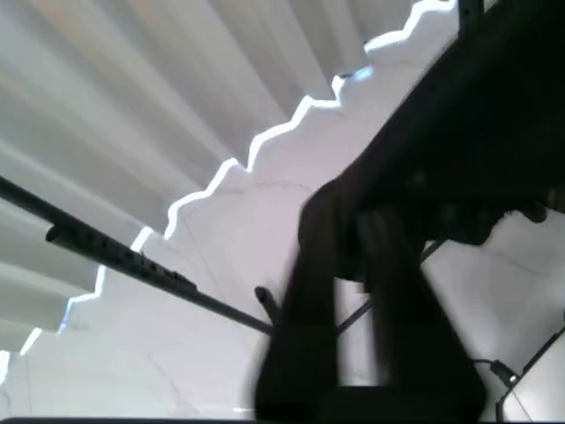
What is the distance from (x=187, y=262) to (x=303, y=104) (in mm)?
706

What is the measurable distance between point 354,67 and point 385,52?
0.440 ft

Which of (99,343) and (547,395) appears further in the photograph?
(99,343)

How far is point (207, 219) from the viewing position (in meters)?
1.362

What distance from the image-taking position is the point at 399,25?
4.688 feet

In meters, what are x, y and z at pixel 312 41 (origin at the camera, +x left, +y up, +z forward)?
(-0.104, 0.575, 1.288)

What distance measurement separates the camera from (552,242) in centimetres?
87.7

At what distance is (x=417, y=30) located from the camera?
1420 mm

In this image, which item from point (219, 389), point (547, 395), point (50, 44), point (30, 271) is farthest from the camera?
point (30, 271)

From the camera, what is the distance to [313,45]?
1.296m

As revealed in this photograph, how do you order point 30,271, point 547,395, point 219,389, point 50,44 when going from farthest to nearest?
point 30,271, point 219,389, point 50,44, point 547,395

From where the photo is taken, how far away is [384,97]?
132.7 centimetres

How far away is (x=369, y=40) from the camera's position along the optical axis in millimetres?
1436

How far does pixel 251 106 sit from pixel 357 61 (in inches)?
17.57

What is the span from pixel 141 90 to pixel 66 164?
0.940ft

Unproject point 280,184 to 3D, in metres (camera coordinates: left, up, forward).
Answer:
(0.003, 0.092, 1.313)

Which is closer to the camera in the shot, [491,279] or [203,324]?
[491,279]

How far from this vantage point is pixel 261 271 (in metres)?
1.175

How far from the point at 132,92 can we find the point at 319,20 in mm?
651

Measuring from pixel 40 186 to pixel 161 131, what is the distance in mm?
353

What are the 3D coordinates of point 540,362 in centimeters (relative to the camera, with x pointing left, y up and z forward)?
(-41.7, -24.3, 57.7)

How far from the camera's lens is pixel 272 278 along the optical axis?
3.766ft

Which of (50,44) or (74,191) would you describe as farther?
(74,191)
